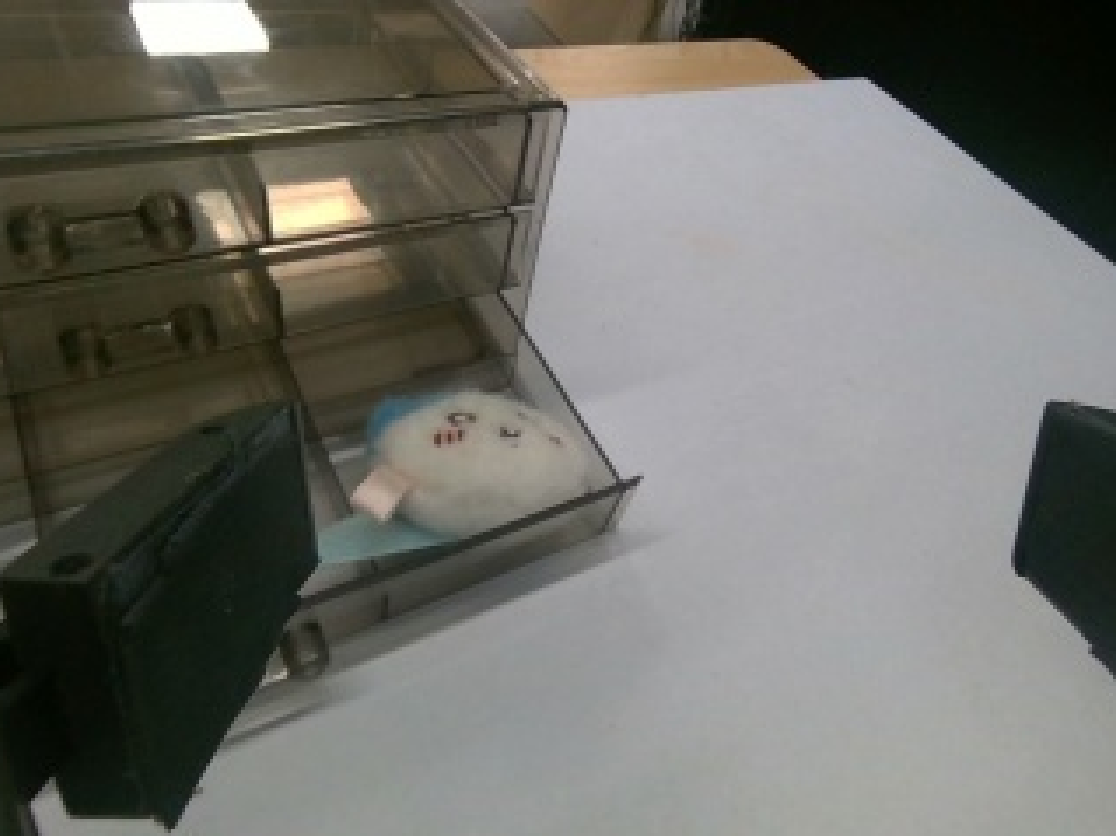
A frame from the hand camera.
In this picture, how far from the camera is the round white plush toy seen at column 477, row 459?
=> The round white plush toy seen at column 477, row 459 sits about 20.4 cm away.
